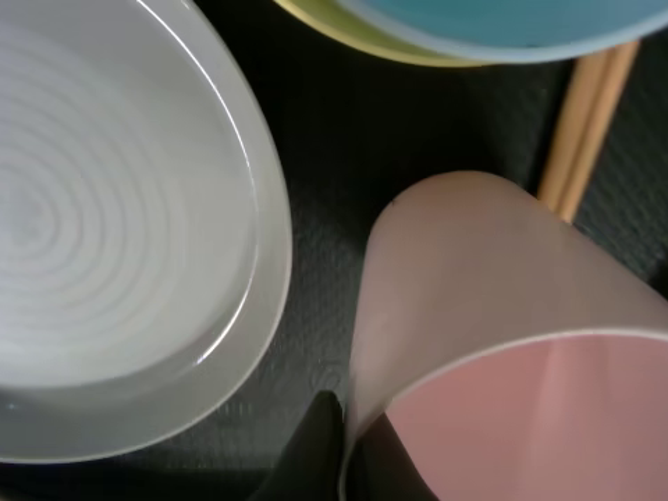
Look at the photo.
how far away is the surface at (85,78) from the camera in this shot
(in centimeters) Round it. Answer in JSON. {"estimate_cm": 13}
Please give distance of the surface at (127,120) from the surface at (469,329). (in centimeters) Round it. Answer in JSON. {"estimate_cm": 11}
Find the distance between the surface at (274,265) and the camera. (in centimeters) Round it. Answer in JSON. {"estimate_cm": 15}
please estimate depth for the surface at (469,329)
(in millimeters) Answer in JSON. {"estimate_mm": 71}
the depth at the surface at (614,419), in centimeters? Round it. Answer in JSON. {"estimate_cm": 11}
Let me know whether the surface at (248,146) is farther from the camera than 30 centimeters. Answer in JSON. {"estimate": false}
